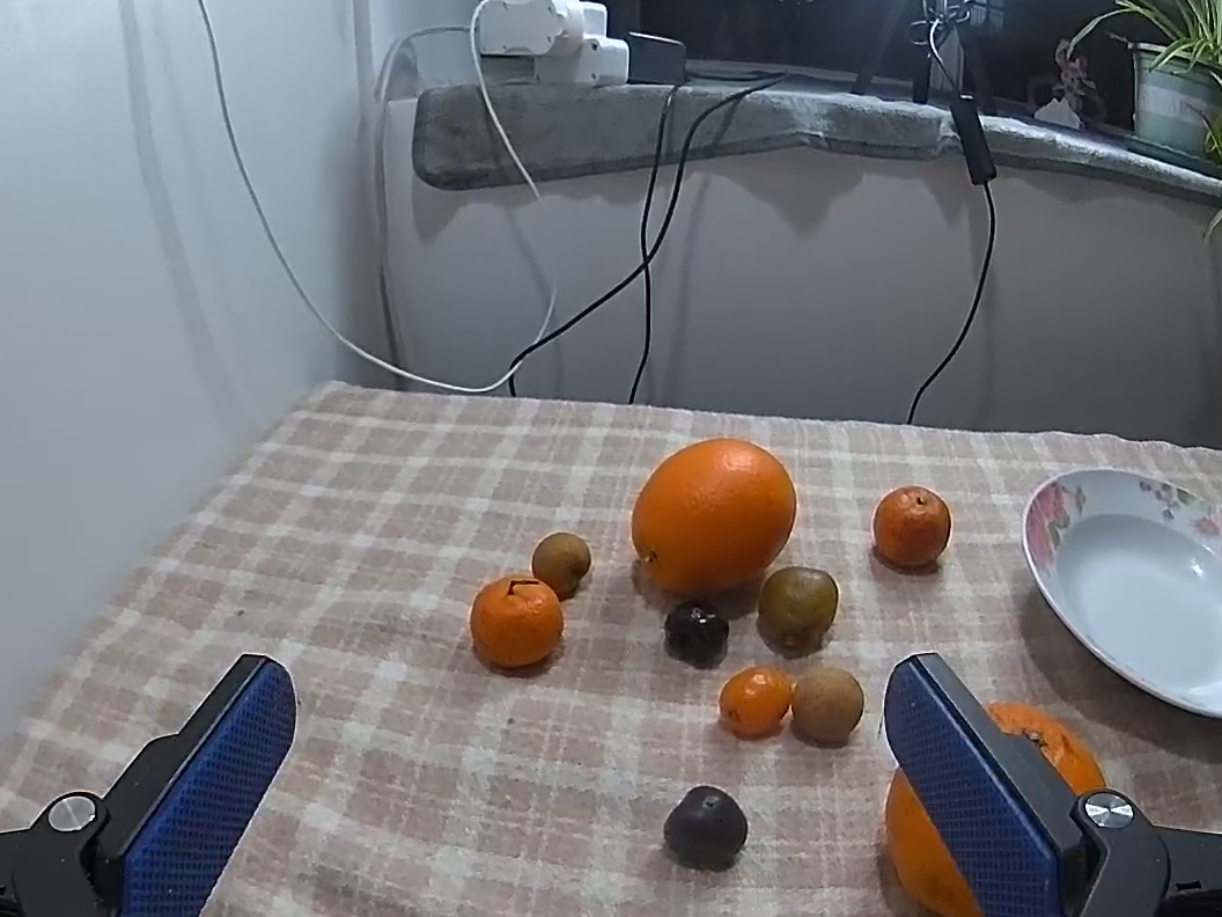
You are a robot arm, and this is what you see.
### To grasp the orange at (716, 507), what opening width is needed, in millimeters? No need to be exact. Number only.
72

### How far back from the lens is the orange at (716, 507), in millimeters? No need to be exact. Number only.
278

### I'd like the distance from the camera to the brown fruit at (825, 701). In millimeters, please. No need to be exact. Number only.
228

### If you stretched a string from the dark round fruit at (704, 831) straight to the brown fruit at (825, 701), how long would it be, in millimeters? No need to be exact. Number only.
66

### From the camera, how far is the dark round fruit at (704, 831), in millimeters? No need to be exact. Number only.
191

